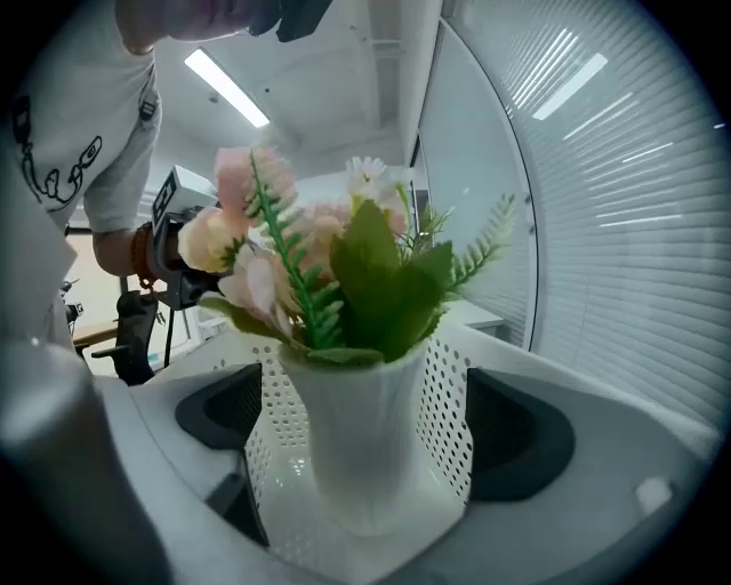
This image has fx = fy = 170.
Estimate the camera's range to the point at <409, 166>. I'd estimate 204.5 cm.
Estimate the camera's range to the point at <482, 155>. I'd estimate 55.2 cm.
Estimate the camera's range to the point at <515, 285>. I'd estimate 50.2 cm.
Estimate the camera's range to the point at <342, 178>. I'd estimate 238.7 cm.
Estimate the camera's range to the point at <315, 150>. I'd estimate 237.1 cm.
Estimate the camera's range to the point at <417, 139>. I'd estimate 149.2 cm.
